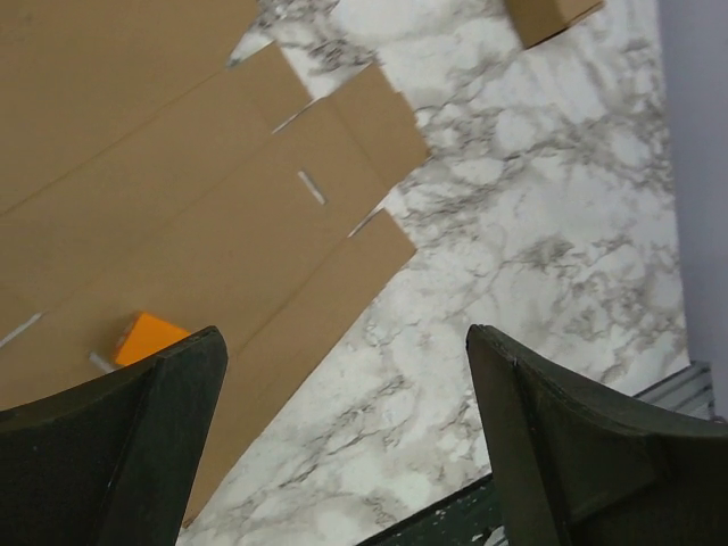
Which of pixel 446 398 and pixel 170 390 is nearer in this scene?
pixel 170 390

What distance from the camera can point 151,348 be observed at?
235mm

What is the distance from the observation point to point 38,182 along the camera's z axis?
0.23m

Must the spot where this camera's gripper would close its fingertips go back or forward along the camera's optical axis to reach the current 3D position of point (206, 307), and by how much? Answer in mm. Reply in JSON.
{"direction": "forward", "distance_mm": 131}

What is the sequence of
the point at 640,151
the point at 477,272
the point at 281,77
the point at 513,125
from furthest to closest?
the point at 640,151
the point at 513,125
the point at 477,272
the point at 281,77

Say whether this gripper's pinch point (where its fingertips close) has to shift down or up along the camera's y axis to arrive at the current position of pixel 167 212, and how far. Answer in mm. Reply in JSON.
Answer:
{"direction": "up", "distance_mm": 59}

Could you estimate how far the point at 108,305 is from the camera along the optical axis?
0.25 meters

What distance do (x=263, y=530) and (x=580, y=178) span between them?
0.50 metres

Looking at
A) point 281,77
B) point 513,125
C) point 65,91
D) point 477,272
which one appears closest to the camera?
point 65,91

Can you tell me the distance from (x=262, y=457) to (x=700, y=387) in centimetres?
72.4

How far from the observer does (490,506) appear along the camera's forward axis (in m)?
0.42

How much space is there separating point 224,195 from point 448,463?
0.962ft

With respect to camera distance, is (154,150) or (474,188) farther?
(474,188)

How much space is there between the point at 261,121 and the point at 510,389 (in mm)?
262

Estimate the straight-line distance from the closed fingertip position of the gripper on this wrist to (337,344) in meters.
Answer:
0.19

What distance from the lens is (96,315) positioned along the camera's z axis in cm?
24.6

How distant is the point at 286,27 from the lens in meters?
0.32

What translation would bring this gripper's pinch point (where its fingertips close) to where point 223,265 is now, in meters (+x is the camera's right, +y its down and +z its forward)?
(-0.086, -0.027, 0.138)

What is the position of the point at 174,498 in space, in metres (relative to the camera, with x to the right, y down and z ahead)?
(-0.047, 0.054, 0.108)

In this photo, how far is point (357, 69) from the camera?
0.35 metres

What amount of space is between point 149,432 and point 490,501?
41.0 centimetres

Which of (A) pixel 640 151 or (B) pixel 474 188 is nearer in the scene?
(B) pixel 474 188

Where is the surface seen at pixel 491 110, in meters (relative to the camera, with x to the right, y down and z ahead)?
(0.124, -0.168, 0.445)

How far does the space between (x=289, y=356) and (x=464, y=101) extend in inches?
11.38

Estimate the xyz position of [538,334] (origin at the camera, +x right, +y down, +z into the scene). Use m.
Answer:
(0.182, 0.060, 0.475)

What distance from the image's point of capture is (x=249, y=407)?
0.954ft

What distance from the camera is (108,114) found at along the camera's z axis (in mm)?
253
